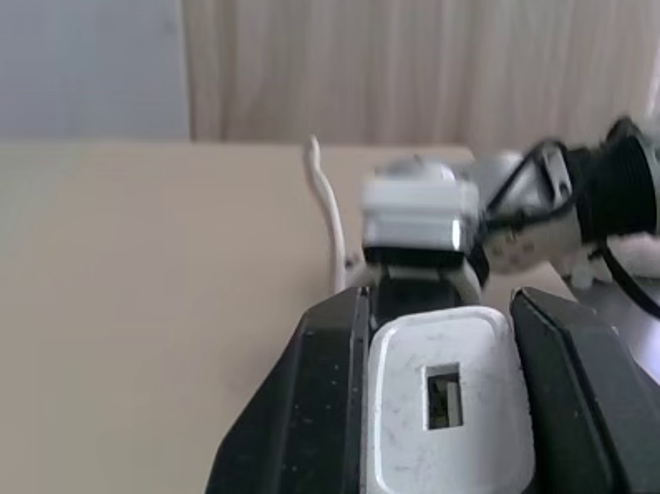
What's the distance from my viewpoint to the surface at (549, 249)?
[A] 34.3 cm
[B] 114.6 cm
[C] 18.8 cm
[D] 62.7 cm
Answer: [A]
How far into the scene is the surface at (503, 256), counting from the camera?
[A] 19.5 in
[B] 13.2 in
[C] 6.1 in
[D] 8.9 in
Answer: [B]
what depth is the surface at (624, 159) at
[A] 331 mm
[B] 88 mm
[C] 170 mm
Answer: [A]
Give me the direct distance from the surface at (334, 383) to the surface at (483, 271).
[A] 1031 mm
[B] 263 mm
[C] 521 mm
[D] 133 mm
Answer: [B]
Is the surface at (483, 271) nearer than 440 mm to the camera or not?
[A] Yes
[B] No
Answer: [A]
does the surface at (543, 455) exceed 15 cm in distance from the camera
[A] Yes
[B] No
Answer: [B]
